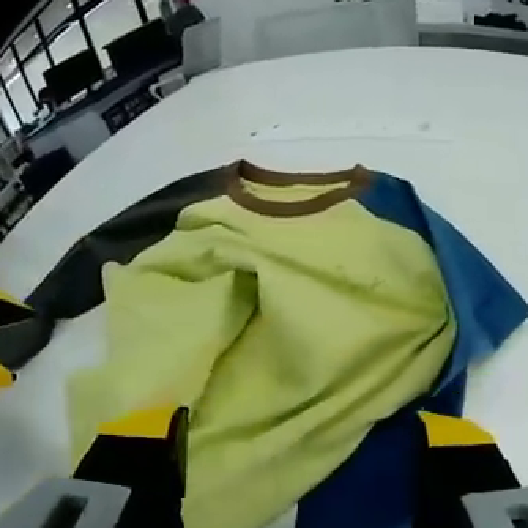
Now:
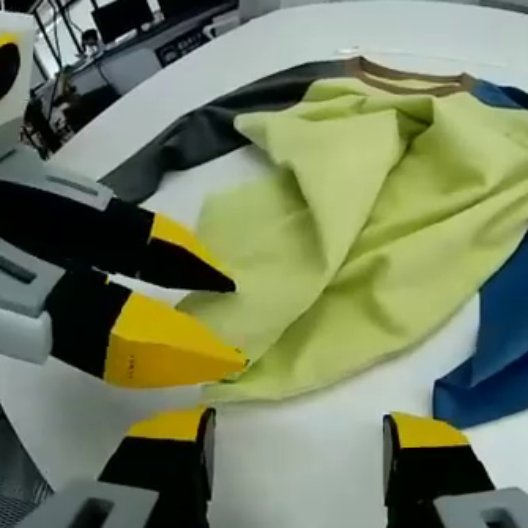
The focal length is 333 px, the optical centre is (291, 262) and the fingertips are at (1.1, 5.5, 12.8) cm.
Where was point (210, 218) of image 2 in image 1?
[73, 398]
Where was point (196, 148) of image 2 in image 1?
[83, 290]
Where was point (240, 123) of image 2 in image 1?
[104, 273]
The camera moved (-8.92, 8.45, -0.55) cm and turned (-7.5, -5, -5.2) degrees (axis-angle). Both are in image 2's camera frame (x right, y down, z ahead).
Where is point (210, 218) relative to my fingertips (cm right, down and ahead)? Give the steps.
Same point in image 1: (73, 398)
Lens distortion: too large to triangulate
Estimated depth ~ 20.6 cm
Right of the camera ~ -5.2 cm
Down from the camera ~ -2.8 cm
From the fingertips = (right, down, depth) - fingertips = (-5.2, -2.8, 20.6) - (1.1, 5.5, 12.8) = (-6.3, -8.3, 7.8) cm
Between the fingers? no
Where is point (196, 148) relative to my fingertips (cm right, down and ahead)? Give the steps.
Same point in image 1: (83, 290)
Lens distortion: too large to triangulate
Estimated depth ~ 29.4 cm
Right of the camera ~ -9.1 cm
Down from the camera ~ -10.9 cm
From the fingertips = (right, down, depth) - fingertips = (-9.1, -10.9, 29.4) - (1.1, 5.5, 12.8) = (-10.2, -16.4, 16.6) cm
Between the fingers? no
